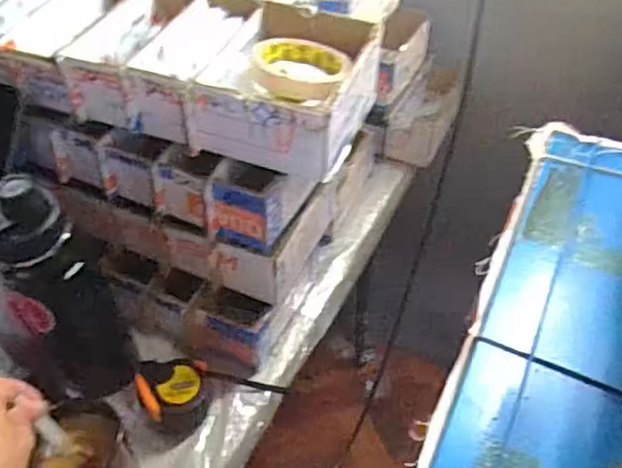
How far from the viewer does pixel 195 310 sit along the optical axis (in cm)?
69.4

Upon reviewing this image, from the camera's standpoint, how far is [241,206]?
60.0 cm

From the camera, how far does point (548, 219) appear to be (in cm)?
61.7

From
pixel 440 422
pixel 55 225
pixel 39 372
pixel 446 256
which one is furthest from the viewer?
pixel 446 256

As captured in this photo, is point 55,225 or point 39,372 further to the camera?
point 39,372

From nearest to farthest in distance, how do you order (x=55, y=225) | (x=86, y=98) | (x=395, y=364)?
(x=55, y=225), (x=86, y=98), (x=395, y=364)

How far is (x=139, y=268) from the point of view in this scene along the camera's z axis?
722 millimetres

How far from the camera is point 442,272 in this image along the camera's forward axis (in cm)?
106.8

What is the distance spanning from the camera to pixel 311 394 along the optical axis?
153.2cm

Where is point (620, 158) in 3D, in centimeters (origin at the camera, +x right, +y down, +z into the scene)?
(32.3, -7.9, 67.0)

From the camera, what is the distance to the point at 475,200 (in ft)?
3.227

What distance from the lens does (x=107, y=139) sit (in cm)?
61.9

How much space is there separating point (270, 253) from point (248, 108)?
0.489 feet

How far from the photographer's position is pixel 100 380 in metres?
0.733

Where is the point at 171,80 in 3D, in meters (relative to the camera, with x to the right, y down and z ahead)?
(-0.122, -0.133, 0.560)

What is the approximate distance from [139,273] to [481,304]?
14.95 inches

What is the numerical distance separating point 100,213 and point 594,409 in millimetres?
512

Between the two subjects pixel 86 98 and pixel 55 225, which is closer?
pixel 55 225

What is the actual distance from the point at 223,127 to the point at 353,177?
0.319 metres

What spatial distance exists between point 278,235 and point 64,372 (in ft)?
1.002

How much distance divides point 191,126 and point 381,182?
0.399 metres

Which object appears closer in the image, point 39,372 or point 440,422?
point 440,422

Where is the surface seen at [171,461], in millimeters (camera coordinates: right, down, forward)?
(-141, 230, 648)
